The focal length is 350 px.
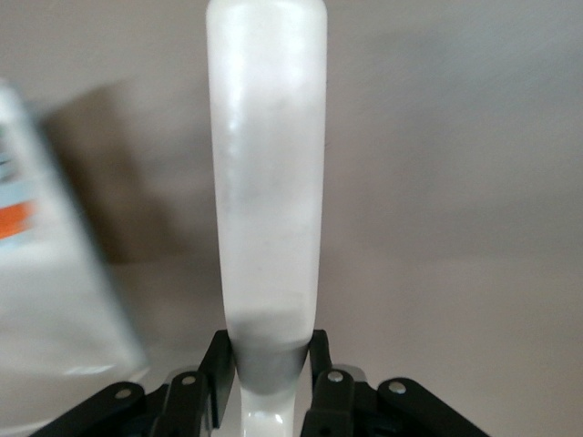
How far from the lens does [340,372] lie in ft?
0.386

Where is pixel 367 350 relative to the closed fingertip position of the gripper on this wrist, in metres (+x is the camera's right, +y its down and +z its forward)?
(0.075, 0.054, 0.141)

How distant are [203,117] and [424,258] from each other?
0.650 feet

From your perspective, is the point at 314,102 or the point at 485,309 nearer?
the point at 314,102

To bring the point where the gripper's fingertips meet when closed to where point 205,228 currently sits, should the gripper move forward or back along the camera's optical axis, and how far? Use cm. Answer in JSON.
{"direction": "forward", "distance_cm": 11.9}

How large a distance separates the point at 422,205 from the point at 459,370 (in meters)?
0.155

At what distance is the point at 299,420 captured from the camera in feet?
0.762

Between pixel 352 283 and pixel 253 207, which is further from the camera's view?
pixel 352 283

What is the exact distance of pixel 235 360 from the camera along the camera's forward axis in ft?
0.487

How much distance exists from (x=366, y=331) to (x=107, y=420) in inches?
9.35

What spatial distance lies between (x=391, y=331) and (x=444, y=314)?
46 mm

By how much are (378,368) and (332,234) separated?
0.419 feet

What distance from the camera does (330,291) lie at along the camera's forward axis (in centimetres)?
29.5

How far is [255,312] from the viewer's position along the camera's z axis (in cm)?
13.5

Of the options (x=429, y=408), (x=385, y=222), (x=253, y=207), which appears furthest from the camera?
(x=385, y=222)

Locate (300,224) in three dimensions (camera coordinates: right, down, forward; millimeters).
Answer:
(2, 2, 126)

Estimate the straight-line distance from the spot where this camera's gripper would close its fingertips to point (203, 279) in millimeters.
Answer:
153

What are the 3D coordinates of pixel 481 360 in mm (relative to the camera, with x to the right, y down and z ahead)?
(157, 118, 293)

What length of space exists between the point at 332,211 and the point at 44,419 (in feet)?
1.168

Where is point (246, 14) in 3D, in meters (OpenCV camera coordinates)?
(-0.014, -0.061, 0.104)

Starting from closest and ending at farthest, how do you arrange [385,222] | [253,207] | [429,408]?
[429,408], [253,207], [385,222]

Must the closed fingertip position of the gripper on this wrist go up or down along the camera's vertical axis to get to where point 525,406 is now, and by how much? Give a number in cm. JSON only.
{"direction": "down", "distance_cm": 9.9}

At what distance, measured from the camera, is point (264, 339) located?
0.451ft

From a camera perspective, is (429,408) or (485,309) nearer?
(429,408)

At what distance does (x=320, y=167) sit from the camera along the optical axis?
0.128m

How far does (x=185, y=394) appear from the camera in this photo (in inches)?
4.26

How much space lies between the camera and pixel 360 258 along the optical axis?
28.3 centimetres
